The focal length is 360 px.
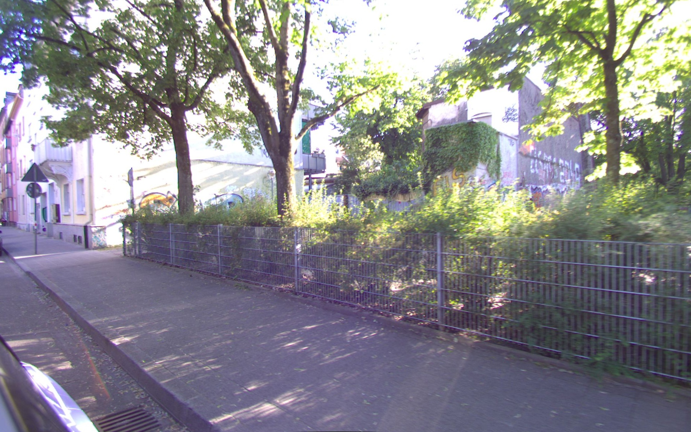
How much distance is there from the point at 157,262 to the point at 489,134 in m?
13.7

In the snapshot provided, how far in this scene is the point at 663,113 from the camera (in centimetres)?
895

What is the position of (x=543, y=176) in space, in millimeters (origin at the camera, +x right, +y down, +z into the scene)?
(12316, -2239, 21690)

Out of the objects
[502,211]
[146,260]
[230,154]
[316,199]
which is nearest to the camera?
[502,211]

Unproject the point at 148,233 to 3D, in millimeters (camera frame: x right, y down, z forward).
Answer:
(-5563, 541, 10446)

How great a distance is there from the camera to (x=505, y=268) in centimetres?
425

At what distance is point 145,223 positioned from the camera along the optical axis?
10.4m

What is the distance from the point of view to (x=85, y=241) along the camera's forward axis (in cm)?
1489

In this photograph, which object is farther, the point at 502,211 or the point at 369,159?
the point at 369,159

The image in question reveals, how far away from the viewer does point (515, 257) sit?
358 cm

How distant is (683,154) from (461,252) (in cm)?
4763

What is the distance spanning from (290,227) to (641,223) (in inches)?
186

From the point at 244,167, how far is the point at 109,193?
659 cm

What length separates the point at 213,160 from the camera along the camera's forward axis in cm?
1849

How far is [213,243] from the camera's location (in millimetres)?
7648

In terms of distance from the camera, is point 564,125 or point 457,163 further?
point 457,163

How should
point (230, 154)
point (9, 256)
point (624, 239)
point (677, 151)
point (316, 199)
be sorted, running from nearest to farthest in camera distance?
1. point (624, 239)
2. point (316, 199)
3. point (9, 256)
4. point (230, 154)
5. point (677, 151)

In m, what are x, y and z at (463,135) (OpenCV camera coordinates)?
(5.15, -3.22, 15.07)

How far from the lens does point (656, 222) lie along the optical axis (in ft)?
11.2

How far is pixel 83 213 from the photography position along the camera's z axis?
1574 centimetres

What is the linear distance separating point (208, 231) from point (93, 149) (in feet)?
33.5

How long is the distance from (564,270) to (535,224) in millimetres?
611

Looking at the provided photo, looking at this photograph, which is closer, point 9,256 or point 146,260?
point 146,260
